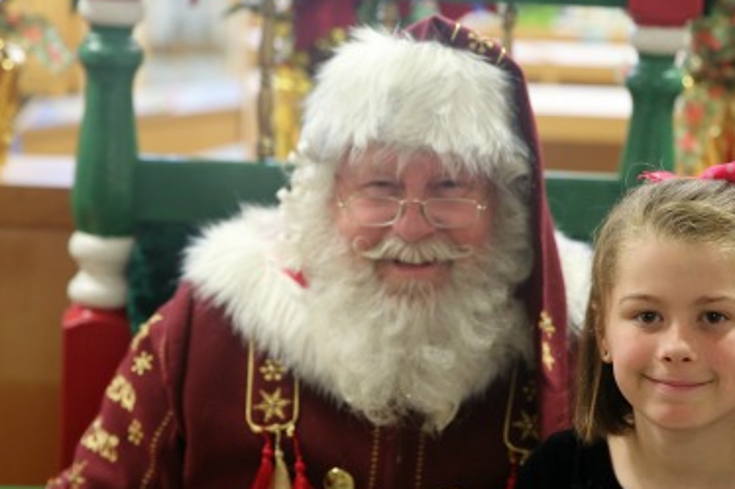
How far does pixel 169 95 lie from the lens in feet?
15.1

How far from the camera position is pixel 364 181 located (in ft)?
5.24

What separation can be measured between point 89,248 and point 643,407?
81 cm

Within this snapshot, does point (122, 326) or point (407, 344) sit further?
point (122, 326)

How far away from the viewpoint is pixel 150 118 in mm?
4427

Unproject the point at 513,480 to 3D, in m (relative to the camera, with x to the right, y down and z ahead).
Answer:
(0.16, 0.26, 1.64)

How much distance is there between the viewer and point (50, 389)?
7.30 feet

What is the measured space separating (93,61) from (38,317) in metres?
0.53

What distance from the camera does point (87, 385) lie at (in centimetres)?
189

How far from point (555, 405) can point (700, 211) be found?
1.19 ft

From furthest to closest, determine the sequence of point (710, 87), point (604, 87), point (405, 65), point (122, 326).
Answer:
point (604, 87) > point (710, 87) > point (122, 326) > point (405, 65)

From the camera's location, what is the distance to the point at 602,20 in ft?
13.7

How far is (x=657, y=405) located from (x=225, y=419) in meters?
0.55

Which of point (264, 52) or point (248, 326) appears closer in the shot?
point (248, 326)

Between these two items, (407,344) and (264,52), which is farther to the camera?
(264,52)

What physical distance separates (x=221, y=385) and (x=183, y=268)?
0.21 metres

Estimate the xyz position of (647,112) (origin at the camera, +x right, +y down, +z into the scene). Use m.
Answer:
(0.35, -0.16, 1.84)

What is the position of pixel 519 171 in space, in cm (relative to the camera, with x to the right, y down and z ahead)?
(17, -8, 162)

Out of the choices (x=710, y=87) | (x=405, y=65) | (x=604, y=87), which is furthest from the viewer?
(x=604, y=87)

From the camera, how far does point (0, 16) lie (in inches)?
86.9

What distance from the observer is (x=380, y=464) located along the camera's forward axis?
1647 millimetres

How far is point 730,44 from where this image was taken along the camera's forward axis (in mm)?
2212

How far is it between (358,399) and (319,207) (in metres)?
0.22
